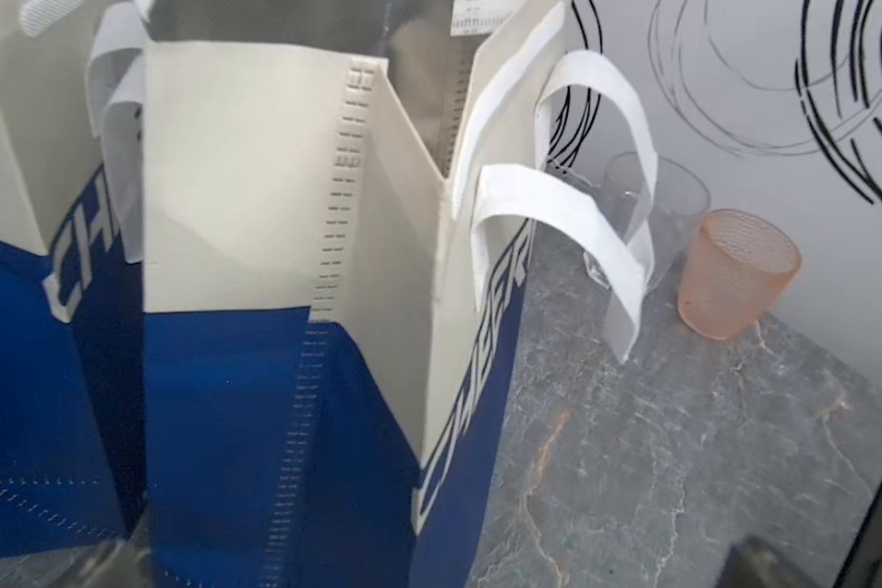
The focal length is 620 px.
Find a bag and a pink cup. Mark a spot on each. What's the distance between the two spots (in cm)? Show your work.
Bag: at (312, 230), depth ≈ 16.9 cm
Pink cup: at (737, 276), depth ≈ 45.4 cm
Gap across the image ≈ 26.3 cm
Depth gap = 45.4 - 16.9 = 28.5 cm
Total distance = √(gap across the image² + depth gap²) = √(26.3² + 28.5²) = 38.8 cm
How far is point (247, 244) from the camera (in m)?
0.168
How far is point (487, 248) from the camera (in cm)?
17.2
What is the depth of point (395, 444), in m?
0.179
